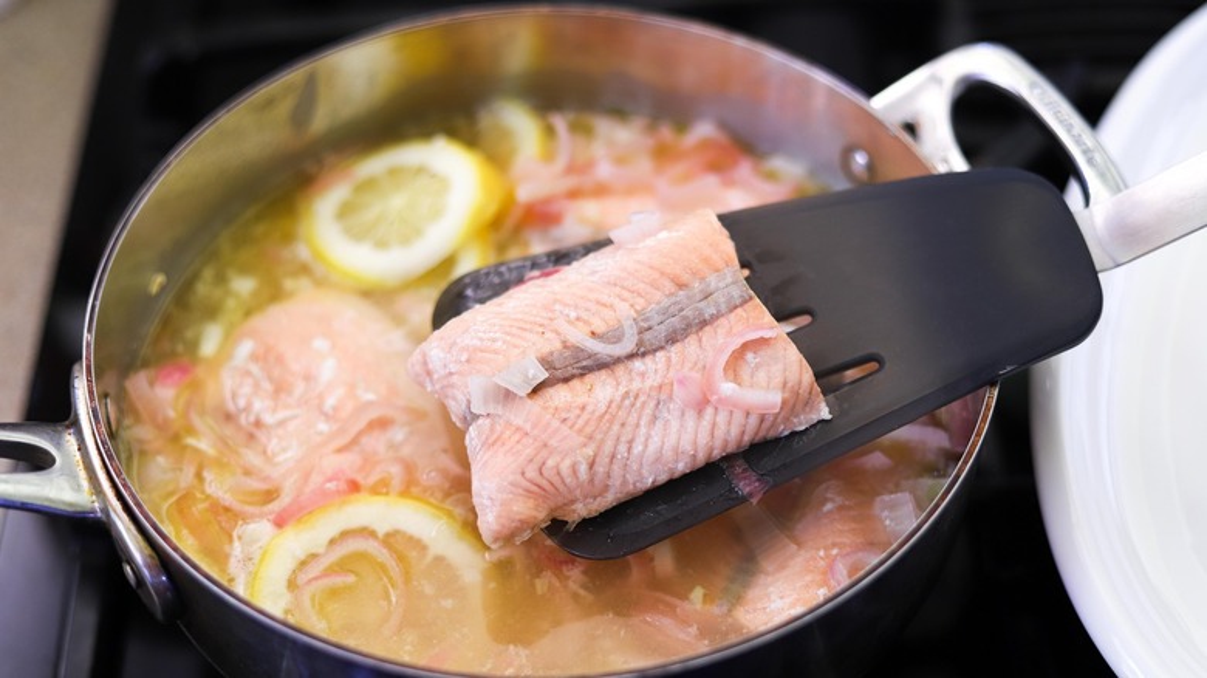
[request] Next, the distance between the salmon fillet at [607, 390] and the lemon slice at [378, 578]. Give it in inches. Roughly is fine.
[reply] 3 inches
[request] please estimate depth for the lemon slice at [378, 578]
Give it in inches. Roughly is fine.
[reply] 20 inches
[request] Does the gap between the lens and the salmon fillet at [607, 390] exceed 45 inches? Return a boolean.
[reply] false
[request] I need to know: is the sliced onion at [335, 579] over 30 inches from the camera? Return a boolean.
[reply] false
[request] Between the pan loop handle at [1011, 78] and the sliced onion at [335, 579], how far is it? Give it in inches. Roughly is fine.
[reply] 10 inches
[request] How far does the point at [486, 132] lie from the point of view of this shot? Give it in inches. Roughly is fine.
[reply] 26 inches
